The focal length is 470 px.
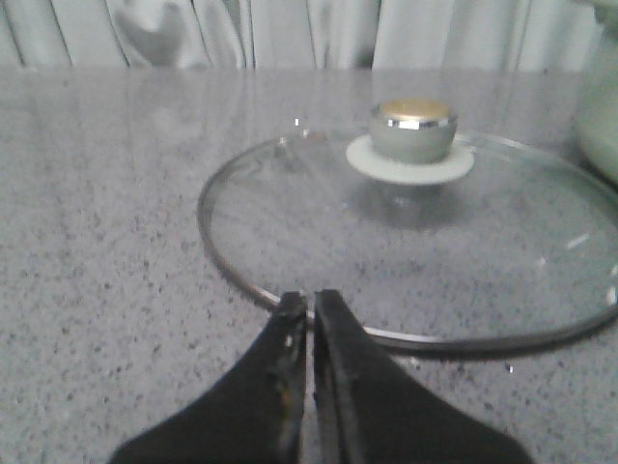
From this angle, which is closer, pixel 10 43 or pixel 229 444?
pixel 229 444

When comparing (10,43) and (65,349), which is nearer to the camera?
(65,349)

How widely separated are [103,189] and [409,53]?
43.3 cm

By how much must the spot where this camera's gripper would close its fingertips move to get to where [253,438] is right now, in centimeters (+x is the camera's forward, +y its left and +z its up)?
(-6.1, 0.6, 0.7)

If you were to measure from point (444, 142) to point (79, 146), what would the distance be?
277mm

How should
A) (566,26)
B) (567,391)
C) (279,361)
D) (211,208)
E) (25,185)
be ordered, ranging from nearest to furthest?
1. (279,361)
2. (567,391)
3. (211,208)
4. (25,185)
5. (566,26)

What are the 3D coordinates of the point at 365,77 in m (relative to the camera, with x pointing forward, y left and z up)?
(0.568, -0.066, 0.160)

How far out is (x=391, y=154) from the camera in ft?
0.845

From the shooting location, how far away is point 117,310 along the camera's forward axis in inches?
8.23

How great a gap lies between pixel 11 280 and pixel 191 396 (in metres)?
0.119

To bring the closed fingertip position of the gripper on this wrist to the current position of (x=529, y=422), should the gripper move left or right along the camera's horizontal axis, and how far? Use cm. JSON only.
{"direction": "right", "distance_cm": 7.5}

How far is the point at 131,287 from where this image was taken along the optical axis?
223 millimetres

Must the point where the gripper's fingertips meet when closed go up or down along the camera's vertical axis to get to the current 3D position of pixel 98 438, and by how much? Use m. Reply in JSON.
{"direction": "down", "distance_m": 0.040}

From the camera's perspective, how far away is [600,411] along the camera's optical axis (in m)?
0.166

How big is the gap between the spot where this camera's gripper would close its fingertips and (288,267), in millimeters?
121

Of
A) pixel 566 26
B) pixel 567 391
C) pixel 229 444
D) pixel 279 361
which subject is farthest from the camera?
pixel 566 26

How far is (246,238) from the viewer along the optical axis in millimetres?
260

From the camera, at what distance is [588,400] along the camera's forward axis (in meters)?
0.170

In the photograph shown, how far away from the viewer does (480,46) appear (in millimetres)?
600

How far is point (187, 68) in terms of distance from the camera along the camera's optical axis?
23.93 inches

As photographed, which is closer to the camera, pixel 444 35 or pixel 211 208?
pixel 211 208

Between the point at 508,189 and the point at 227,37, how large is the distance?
1.376ft

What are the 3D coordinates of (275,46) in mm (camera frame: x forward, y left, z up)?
(597, 42, 207)

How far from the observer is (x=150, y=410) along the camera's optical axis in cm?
16.6

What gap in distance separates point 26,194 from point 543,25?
0.579m

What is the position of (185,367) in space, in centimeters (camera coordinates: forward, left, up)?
(18.2, 4.7, -5.9)
